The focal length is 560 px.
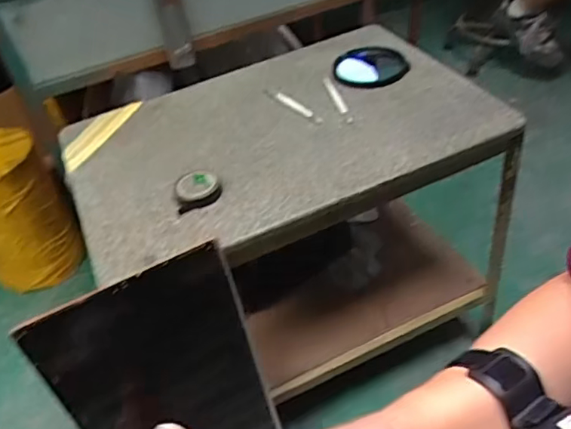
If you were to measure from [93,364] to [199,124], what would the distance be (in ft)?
1.246

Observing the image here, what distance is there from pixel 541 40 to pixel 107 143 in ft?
4.954

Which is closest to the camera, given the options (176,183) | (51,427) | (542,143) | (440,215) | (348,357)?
(176,183)

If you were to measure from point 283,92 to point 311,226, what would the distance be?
0.971ft

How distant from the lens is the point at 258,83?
946mm

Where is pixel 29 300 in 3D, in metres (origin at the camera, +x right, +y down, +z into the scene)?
(-0.605, 0.204, 1.323)

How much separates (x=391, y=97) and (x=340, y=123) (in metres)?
0.117

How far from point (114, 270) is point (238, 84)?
1.384 ft

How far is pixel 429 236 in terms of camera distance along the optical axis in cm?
119.9

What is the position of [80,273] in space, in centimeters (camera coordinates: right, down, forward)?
(-50.7, 14.4, 138.2)

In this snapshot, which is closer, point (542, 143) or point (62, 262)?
point (62, 262)

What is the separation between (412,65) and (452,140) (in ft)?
0.776

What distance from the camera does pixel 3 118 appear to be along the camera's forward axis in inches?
54.19

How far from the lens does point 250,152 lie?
808 millimetres

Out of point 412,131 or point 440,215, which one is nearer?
point 412,131

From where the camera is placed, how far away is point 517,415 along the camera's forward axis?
14.19 inches

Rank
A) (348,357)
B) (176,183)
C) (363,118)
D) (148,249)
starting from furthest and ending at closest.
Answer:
(348,357), (363,118), (176,183), (148,249)

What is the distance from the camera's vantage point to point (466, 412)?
0.358 metres

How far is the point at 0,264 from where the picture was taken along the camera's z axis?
1.270m

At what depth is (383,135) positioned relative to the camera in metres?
0.819

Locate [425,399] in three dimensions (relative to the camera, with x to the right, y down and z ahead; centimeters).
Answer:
(9.2, 12.2, 36.9)

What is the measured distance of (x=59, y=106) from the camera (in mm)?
1318

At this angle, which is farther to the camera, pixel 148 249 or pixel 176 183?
pixel 176 183
